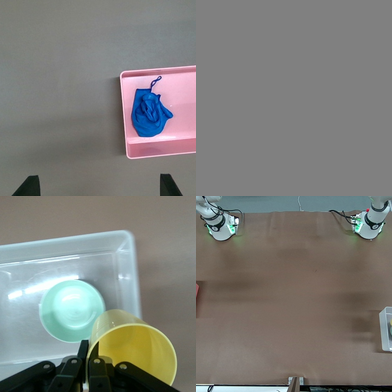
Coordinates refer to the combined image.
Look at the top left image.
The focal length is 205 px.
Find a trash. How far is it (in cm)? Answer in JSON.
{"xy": [148, 115], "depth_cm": 59.9}
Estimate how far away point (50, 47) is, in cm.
62.0
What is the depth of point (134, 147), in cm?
63.2
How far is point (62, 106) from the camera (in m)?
0.64
